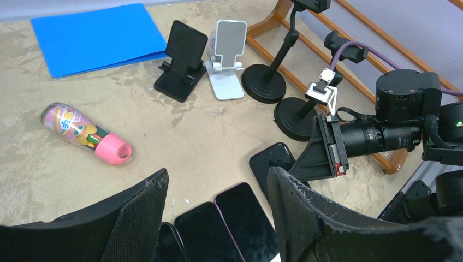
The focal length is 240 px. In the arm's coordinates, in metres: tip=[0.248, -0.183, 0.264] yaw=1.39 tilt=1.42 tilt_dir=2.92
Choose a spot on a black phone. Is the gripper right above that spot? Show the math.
Black phone: pixel (174, 251)
Going straight down, the gripper lands at: (183, 238)
Offset right in the image: about -0.010 m
Offset up in the image: about -0.017 m
Image right, in the arm's axes = (cos(yaw), sin(yaw)) = (cos(1.39), sin(1.39)) = (0.180, 0.984)
Image up, in the arm's axes = (-sin(yaw), cos(yaw)) = (-0.984, 0.180)
Move = offset right * image right + offset up * image up = -0.010 * (0.180, 0.984) + (-0.017) * (-0.984, 0.180) = (0.015, -0.013) m
Target = tip + move = (0.248, -0.183) + (0.015, -0.013) = (0.263, -0.196) m
Length of the move = sqrt(0.015^2 + (-0.013)^2) = 0.01985 m
Lined up (within 0.02 m)? 0.01985 < 0.02, so yes
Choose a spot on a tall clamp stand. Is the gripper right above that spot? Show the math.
Tall clamp stand: pixel (262, 81)
Going straight down, the gripper lands at: (183, 238)
Offset right in the image: about 0.139 m
Offset up in the image: about 0.341 m
Image right, in the arm's axes = (cos(yaw), sin(yaw)) = (cos(1.39), sin(1.39)) = (0.180, 0.984)
Image up, in the arm's axes = (-sin(yaw), cos(yaw)) = (-0.984, 0.180)
Move = offset right * image right + offset up * image up = 0.139 * (0.180, 0.984) + 0.341 * (-0.984, 0.180) = (-0.311, 0.198) m
Target = tip + move = (0.248, -0.183) + (-0.311, 0.198) = (-0.063, 0.015) m
Length of the move = sqrt((-0.311)^2 + 0.198^2) = 0.369 m
Lined up (within 0.02 m)? 0.369 >= 0.02, so no
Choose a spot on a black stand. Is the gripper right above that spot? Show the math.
Black stand: pixel (176, 83)
Going straight down, the gripper lands at: (183, 238)
Offset right in the image: about -0.051 m
Offset up in the image: about 0.288 m
Image right, in the arm's axes = (cos(yaw), sin(yaw)) = (cos(1.39), sin(1.39)) = (0.180, 0.984)
Image up, in the arm's axes = (-sin(yaw), cos(yaw)) = (-0.984, 0.180)
Move = offset right * image right + offset up * image up = -0.051 * (0.180, 0.984) + 0.288 * (-0.984, 0.180) = (-0.293, 0.002) m
Target = tip + move = (0.248, -0.183) + (-0.293, 0.002) = (-0.045, -0.181) m
Length of the move = sqrt((-0.293)^2 + 0.002^2) = 0.293 m
Lined up (within 0.02 m)? 0.293 >= 0.02, so no
